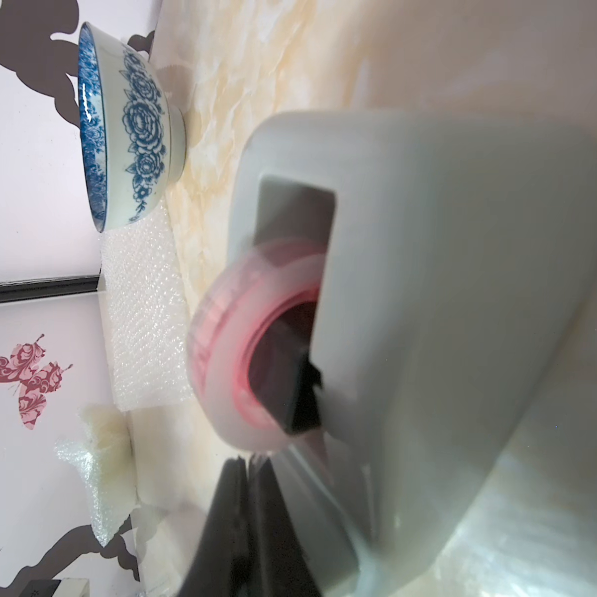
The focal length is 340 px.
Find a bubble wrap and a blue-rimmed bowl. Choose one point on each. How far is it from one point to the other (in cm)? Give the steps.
Bubble wrap: at (103, 458), depth: about 54.1 cm
Blue-rimmed bowl: at (133, 129), depth: about 18.4 cm
Gap in the image plane: about 37.8 cm
Depth gap = 54.1 - 18.4 = 35.7 cm
Straight-line distance = sqrt(gap in the image plane^2 + depth gap^2) = sqrt(37.8^2 + 35.7^2) = 52.0 cm
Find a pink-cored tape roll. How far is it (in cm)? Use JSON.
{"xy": [272, 280], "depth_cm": 6.4}
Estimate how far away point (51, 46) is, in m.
0.31
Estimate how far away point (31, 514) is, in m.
0.69
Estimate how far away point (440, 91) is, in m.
0.08
